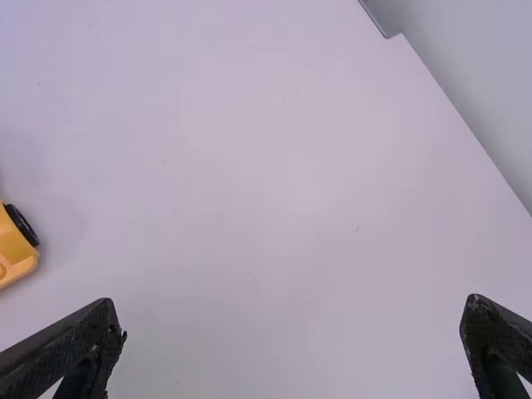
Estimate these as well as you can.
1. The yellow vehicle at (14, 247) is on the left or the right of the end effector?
left
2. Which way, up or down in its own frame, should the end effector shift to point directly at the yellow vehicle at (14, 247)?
down
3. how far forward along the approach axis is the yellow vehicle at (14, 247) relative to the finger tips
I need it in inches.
2.8
